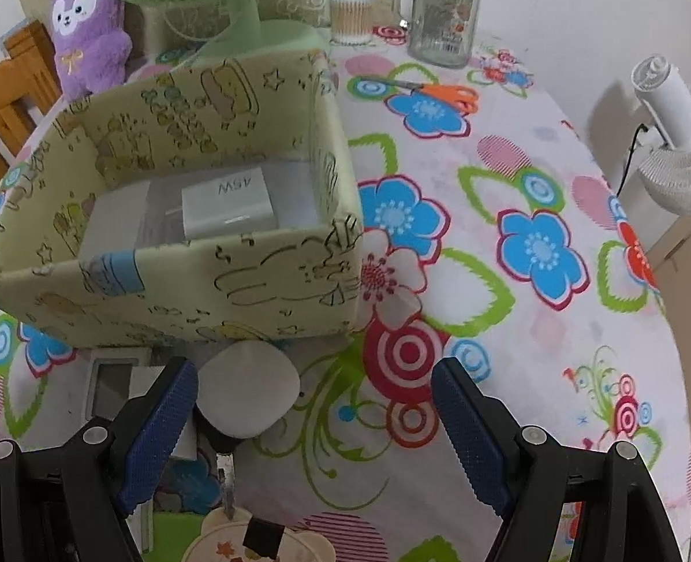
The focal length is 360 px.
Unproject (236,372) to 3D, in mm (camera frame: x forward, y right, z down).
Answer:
(173, -55, 47)

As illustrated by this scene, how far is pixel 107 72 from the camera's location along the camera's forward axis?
33.3 centimetres

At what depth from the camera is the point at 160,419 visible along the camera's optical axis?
0.261ft

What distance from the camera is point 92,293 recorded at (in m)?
0.118

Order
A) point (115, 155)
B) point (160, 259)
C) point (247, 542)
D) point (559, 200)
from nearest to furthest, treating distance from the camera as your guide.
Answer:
point (160, 259), point (247, 542), point (115, 155), point (559, 200)

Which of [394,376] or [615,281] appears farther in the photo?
[615,281]

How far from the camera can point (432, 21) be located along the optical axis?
0.306 metres

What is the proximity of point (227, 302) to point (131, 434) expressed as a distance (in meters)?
0.079

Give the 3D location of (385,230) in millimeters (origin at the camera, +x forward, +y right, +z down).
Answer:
(238, 27, -34)

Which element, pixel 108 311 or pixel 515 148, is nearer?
pixel 108 311

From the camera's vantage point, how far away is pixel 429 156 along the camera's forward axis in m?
0.275

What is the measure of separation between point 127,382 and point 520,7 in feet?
2.180

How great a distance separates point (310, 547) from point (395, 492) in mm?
52

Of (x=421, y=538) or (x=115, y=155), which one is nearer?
(x=421, y=538)

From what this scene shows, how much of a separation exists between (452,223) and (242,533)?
0.231 meters

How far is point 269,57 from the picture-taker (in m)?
0.188

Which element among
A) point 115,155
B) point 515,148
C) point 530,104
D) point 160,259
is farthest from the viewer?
point 530,104

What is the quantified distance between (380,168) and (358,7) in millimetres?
252

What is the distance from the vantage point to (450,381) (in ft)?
0.341

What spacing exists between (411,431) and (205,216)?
0.559 ft

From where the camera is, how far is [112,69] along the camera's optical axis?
1.102ft

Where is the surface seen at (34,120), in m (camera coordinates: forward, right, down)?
(0.447, -0.609, -0.317)

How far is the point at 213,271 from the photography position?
0.396 ft
